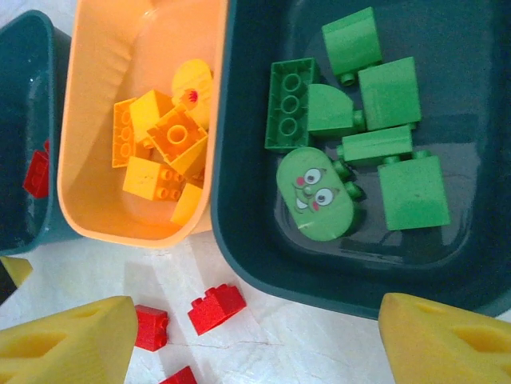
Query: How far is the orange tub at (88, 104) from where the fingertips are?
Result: About 273 millimetres.
